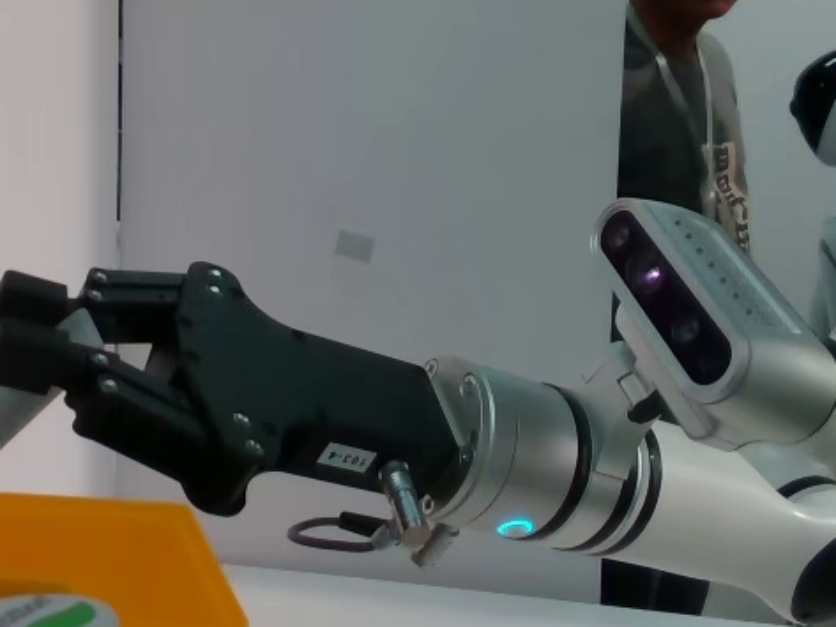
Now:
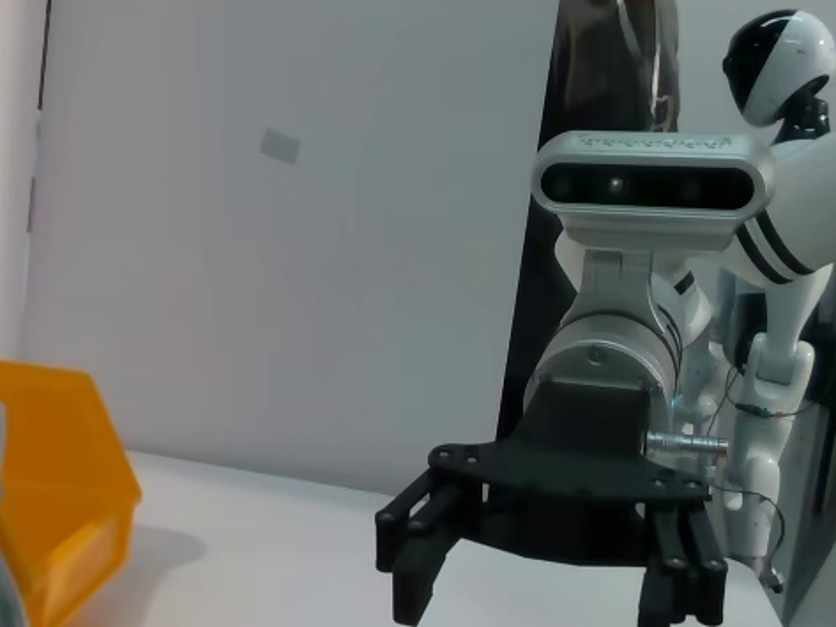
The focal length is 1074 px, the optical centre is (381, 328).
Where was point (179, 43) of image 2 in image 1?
[247, 157]
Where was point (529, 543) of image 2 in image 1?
moved
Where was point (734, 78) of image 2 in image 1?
[803, 120]
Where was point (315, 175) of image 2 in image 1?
[392, 273]
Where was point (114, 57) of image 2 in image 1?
[186, 177]
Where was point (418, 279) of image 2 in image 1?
[505, 368]
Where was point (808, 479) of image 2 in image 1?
out of view
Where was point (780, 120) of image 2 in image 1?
out of view
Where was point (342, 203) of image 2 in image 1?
[421, 298]
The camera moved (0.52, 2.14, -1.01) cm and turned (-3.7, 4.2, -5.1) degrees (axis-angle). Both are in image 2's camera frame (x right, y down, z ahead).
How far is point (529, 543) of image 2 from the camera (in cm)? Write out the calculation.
In image 1: it moved, so can't triangulate
Estimated depth ≈ 36.5 cm
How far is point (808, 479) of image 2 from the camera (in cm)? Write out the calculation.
In image 1: out of view, so can't triangulate
Estimated depth ≈ 202.5 cm
